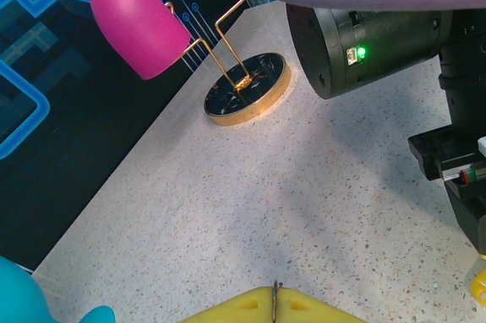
Input: For the blue goblet to come late in a sideways sweep across the picture, which side should the sweep start on, right or left?
Output: right
Input: If I tell the robot to shift its gripper rightward in the camera frame, will that help it reach the blue goblet?
Output: no
